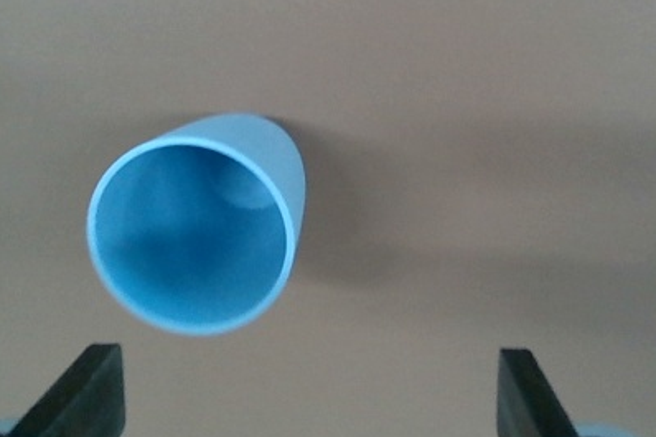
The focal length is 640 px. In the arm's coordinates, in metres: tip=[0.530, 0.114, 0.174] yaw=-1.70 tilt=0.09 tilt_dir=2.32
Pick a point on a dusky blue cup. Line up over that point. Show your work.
Dusky blue cup: pixel (195, 215)
Spot straight below the gripper: (354, 181)
Gap right in the image: about -0.075 m
Gap up in the image: about -0.008 m
Image right, in the arm's axes = (cos(yaw), sin(yaw)) = (cos(-1.70), sin(-1.70)) = (-0.129, -0.992)
Image up, in the arm's axes = (-sin(yaw), cos(yaw)) = (0.992, -0.129)
Move = gap right * image right + gap up * image up = -0.075 * (-0.129, -0.992) + (-0.008) * (0.992, -0.129) = (0.002, 0.075) m
Target = tip + move = (0.530, 0.114) + (0.002, 0.075) = (0.532, 0.189) m
Length of the move = sqrt(0.002^2 + 0.075^2) = 0.075 m
Lined up before the move (within 0.02 m)? 0.075 >= 0.02, so no
